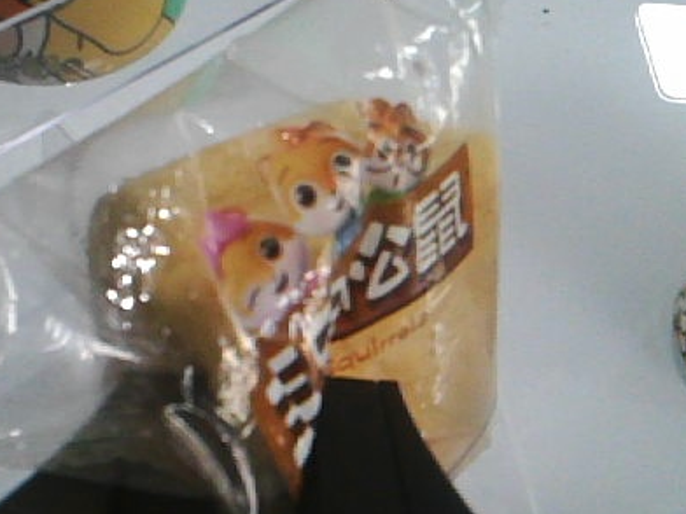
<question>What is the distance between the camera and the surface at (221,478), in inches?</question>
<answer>It's roughly 3.7 in from the lens.</answer>
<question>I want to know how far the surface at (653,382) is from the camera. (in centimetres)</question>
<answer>39.4 cm from the camera.</answer>
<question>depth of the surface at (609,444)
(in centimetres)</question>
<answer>Estimated at 37.5 cm.</answer>
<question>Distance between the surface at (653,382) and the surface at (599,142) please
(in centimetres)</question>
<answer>I get 13.2 cm.</answer>
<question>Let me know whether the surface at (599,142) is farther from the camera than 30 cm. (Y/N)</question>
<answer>Y</answer>
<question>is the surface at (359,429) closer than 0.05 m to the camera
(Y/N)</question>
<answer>N</answer>
